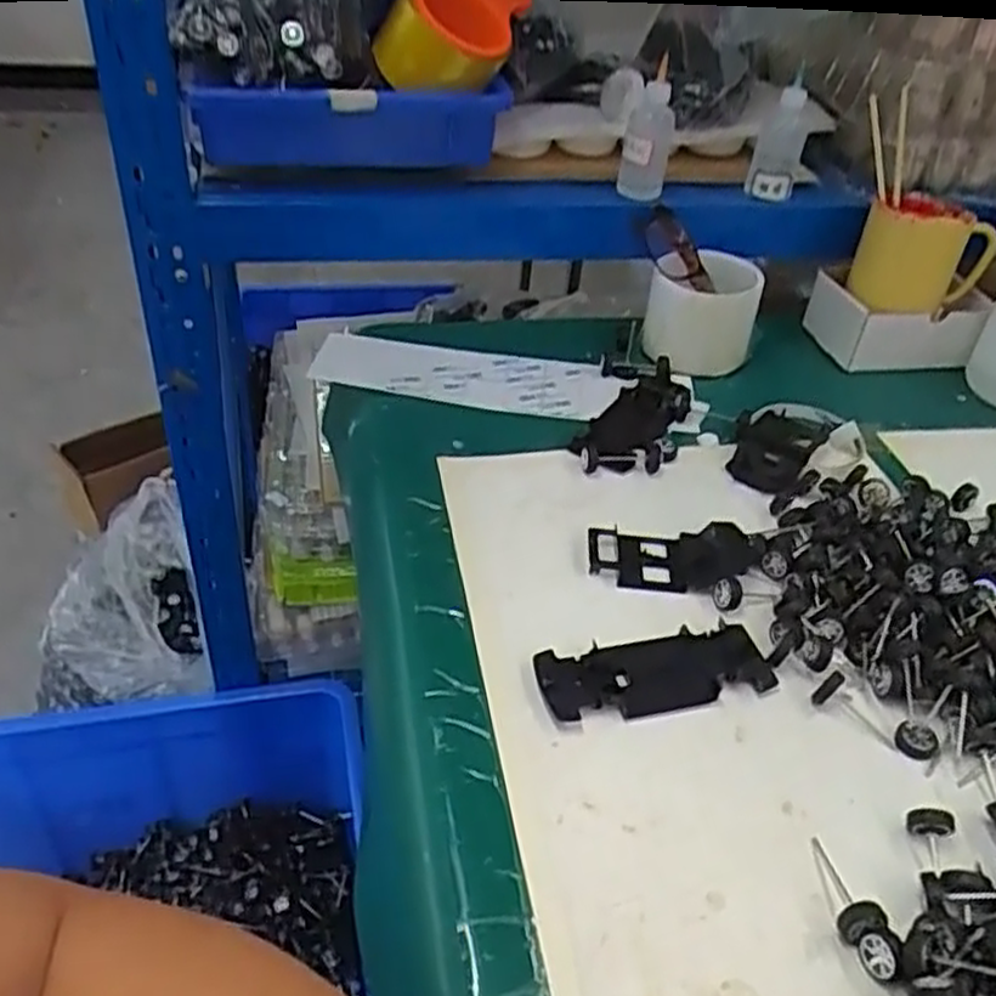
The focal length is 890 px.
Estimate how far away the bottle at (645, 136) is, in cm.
72.1
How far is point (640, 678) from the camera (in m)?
0.468
